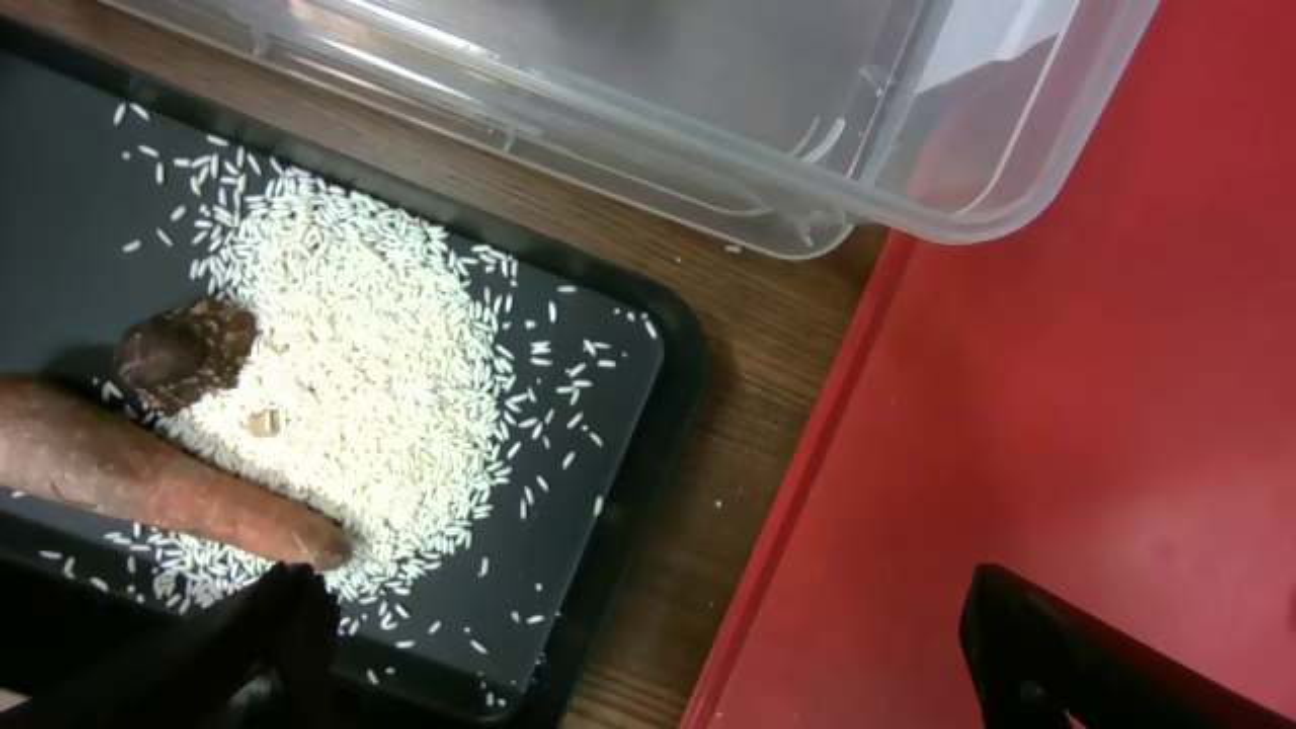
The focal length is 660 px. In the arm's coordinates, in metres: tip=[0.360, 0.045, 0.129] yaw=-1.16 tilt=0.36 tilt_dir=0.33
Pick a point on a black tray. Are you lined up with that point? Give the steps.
Black tray: pixel (61, 264)
Spot straight below the gripper: (634, 426)
Error right in the picture: about -0.187 m
Error up in the picture: about 0.054 m
Picture right, in the arm's axes = (cos(yaw), sin(yaw)) = (cos(-1.16), sin(-1.16)) = (0.399, -0.917)
Picture up, in the arm's axes = (-sin(yaw), cos(yaw)) = (0.917, 0.399)
Move = error right * picture right + error up * picture up = -0.187 * (0.399, -0.917) + 0.054 * (0.917, 0.399) = (-0.025, 0.193) m
Target = tip + move = (0.360, 0.045) + (-0.025, 0.193) = (0.335, 0.238) m
Distance to move = sqrt((-0.025)^2 + 0.193^2) = 0.195 m
Lined up (within 0.02 m)? 0.195 >= 0.02, so no
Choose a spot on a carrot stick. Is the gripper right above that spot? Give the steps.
Carrot stick: pixel (142, 476)
Spot straight below the gripper: (634, 426)
Error right in the picture: about -0.155 m
Error up in the picture: about -0.013 m
Picture right, in the arm's axes = (cos(yaw), sin(yaw)) = (cos(-1.16), sin(-1.16)) = (0.399, -0.917)
Picture up, in the arm's axes = (-sin(yaw), cos(yaw)) = (0.917, 0.399)
Move = error right * picture right + error up * picture up = -0.155 * (0.399, -0.917) + (-0.013) * (0.917, 0.399) = (-0.074, 0.137) m
Target = tip + move = (0.360, 0.045) + (-0.074, 0.137) = (0.286, 0.182) m
Distance to move = sqrt((-0.074)^2 + 0.137^2) = 0.156 m
Lined up (within 0.02 m)? 0.156 >= 0.02, so no
